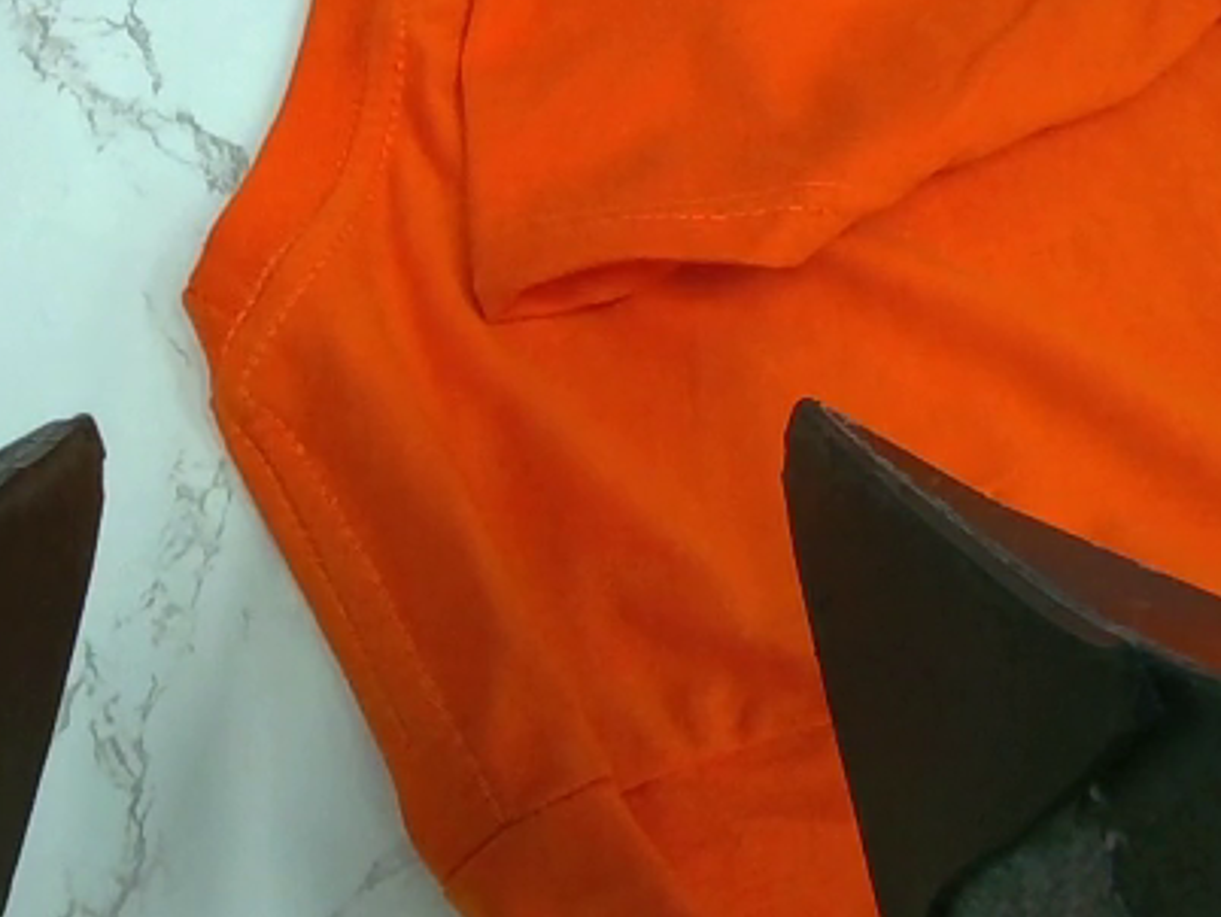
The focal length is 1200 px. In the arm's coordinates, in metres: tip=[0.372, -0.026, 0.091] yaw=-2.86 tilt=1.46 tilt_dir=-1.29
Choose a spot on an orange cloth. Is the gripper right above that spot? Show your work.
Orange cloth: at (894, 62)
Spot straight below the gripper: (454, 600)
Offset right in the picture ≈ 0.097 m
Offset up in the picture ≈ 0.120 m
Picture right, in the arm's axes = (cos(yaw), sin(yaw)) = (cos(-2.86), sin(-2.86)) = (-0.961, -0.278)
Picture up, in the arm's axes = (-sin(yaw), cos(yaw)) = (0.278, -0.961)
Move = offset right × picture right + offset up × picture up = 0.097 × (-0.961, -0.278) + 0.120 × (0.278, -0.961) = (-0.060, -0.142) m
Target = tip + move = (0.372, -0.026) + (-0.060, -0.142) = (0.312, -0.168) m
Distance to move = √((-0.060)² + (-0.142)²) = 0.154 m
Lined up (within 0.02 m)? 0.154 ≥ 0.02, so no
